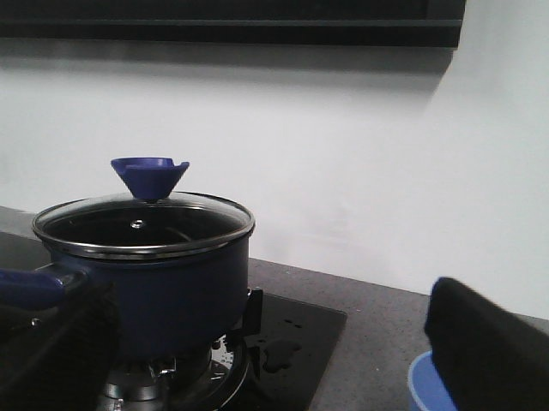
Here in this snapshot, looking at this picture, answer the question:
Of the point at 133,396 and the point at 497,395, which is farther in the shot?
the point at 133,396

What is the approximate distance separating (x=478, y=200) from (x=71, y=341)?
0.520 m

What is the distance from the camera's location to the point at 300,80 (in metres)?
0.554

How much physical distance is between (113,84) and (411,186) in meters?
0.472

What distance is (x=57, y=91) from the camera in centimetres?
70.1

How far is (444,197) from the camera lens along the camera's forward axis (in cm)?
52.6

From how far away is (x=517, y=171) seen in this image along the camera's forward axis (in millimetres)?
495

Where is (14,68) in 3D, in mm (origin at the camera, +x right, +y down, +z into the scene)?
(-449, -218, 721)

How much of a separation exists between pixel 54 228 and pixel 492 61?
0.472 m

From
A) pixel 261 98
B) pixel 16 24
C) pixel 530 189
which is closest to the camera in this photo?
pixel 530 189

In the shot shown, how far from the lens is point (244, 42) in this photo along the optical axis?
0.503 metres

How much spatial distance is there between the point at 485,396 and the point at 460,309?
1.7 centimetres

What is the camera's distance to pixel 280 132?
1.904 feet

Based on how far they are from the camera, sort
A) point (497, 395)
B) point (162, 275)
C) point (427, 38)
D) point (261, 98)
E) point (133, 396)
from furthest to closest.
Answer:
point (261, 98), point (427, 38), point (133, 396), point (162, 275), point (497, 395)

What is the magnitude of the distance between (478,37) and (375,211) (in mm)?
237

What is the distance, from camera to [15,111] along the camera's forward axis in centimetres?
74.4

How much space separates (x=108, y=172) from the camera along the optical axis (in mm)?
704

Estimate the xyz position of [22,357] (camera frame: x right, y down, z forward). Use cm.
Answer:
(-4.2, 2.7, 7.0)

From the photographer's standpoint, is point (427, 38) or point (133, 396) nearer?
point (133, 396)

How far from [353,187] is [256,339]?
0.784 ft

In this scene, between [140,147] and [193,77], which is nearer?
[193,77]

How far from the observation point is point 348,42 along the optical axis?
462 millimetres

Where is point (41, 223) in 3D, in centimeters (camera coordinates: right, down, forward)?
(-17.7, 2.1, 31.7)
